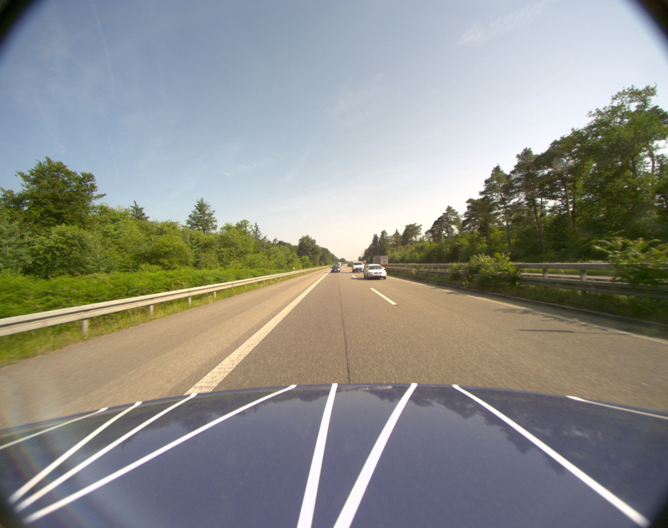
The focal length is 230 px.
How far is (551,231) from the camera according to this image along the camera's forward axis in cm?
4787

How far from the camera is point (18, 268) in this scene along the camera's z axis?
20.7 meters

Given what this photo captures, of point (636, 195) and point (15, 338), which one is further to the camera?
point (636, 195)

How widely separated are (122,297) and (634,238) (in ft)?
141

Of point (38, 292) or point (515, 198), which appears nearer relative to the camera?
point (38, 292)

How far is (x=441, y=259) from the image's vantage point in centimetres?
7240

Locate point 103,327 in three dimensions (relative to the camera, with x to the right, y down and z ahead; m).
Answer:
(-6.13, 1.60, 6.22)

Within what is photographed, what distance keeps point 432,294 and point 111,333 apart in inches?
476

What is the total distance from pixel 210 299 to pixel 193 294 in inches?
41.4

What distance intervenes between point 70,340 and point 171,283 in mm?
4942

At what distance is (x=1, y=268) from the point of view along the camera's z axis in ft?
65.6

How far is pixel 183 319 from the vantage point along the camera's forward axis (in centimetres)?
792

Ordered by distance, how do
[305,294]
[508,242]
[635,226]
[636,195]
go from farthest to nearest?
1. [508,242]
2. [636,195]
3. [635,226]
4. [305,294]

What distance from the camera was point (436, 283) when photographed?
1588cm

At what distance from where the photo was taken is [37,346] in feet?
15.4

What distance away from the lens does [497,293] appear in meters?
10.2

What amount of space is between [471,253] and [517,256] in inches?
383

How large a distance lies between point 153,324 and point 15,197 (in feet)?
140

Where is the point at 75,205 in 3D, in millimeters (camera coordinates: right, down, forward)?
(-35098, -8251, 31713)

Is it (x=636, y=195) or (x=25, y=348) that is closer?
(x=25, y=348)

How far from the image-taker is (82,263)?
2480 centimetres

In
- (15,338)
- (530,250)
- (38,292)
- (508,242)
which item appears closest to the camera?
(15,338)

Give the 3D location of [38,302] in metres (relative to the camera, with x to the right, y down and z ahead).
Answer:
(-7.30, 0.88, 5.77)
